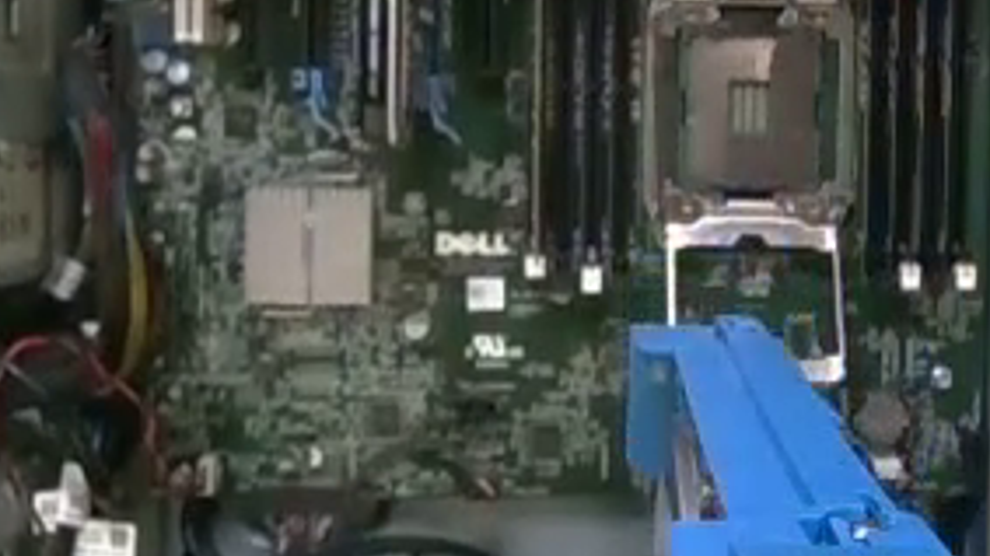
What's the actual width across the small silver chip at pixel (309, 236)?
4.4 cm
